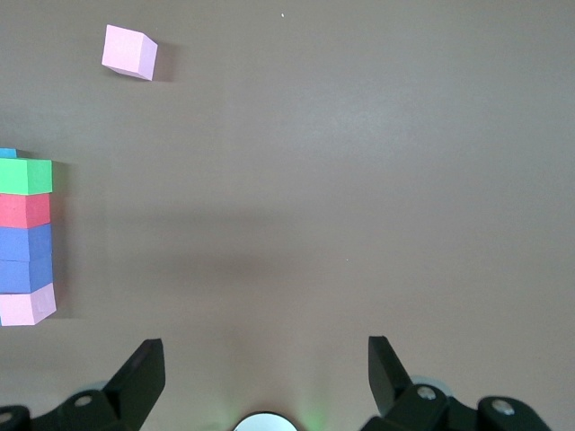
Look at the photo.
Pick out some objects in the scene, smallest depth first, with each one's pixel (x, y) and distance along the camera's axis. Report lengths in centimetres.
1. pink cube: [127, 52], 55.3 cm
2. green cube: [18, 176], 57.9 cm
3. blue cube: [4, 153], 58.3 cm
4. pink cube: [17, 211], 59.7 cm
5. blue cube: [16, 244], 60.9 cm
6. blue cube: [15, 277], 61.9 cm
7. pink cube: [19, 309], 62.5 cm

